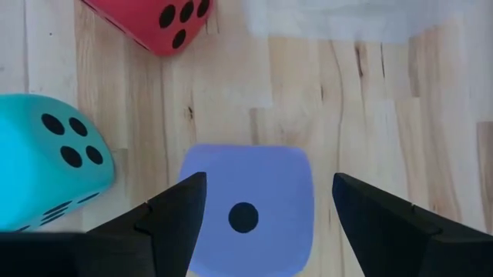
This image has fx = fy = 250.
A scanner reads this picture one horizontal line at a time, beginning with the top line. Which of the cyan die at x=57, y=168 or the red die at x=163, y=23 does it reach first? The red die.
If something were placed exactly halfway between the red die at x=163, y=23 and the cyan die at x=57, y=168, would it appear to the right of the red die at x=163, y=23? No.
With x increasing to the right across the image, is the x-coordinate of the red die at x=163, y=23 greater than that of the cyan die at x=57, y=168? Yes.
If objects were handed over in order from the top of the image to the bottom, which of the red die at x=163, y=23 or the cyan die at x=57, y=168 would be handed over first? The red die.
